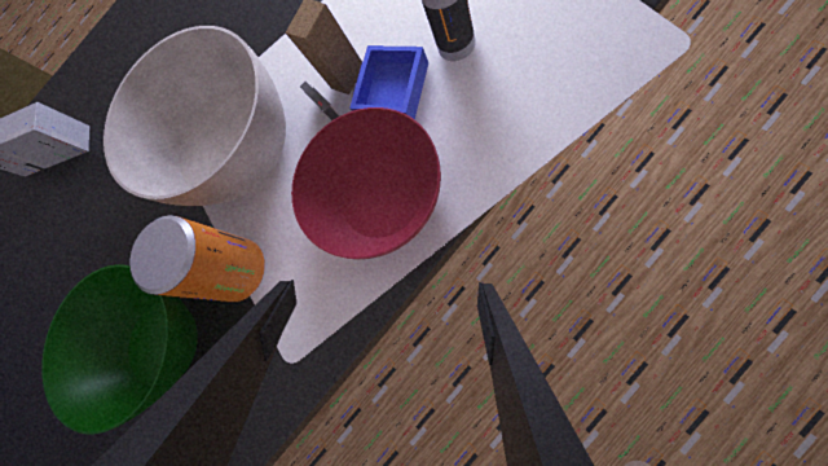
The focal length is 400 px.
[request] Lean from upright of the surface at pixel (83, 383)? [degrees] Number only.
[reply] 25
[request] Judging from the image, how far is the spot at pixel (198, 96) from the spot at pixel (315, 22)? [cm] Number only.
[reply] 24.3
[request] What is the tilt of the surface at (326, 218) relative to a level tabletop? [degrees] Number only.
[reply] 50
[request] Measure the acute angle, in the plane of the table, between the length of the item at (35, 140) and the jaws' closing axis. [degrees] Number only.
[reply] 13
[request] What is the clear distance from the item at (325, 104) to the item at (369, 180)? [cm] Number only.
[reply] 3.3
